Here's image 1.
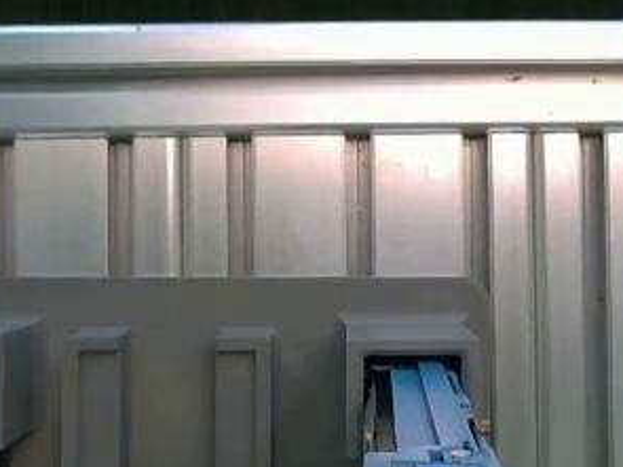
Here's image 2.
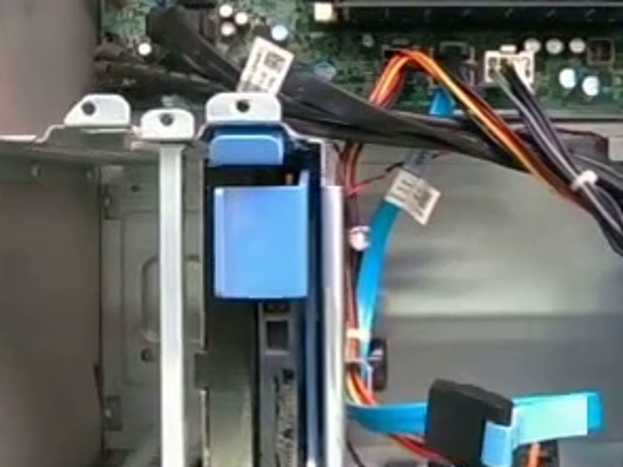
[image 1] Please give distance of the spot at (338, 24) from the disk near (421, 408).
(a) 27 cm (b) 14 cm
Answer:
b
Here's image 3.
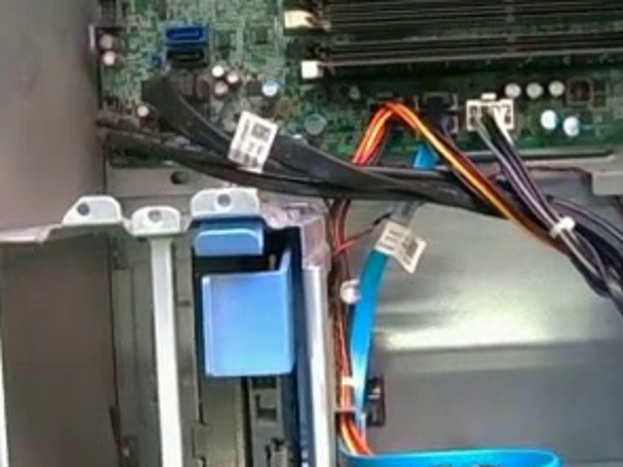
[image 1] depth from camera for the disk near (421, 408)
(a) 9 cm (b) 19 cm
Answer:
b
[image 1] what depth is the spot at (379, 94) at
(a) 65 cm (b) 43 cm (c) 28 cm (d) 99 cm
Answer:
c
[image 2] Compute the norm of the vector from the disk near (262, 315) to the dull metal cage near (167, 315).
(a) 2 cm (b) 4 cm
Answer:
a
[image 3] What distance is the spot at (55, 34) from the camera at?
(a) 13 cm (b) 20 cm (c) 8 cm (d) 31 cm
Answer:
d
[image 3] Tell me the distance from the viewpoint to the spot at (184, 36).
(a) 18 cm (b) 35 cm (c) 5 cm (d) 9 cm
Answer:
b
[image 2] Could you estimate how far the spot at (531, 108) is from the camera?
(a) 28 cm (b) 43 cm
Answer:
a
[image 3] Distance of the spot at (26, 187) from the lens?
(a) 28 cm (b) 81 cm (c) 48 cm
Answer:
a
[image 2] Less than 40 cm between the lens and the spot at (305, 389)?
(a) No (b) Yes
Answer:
b
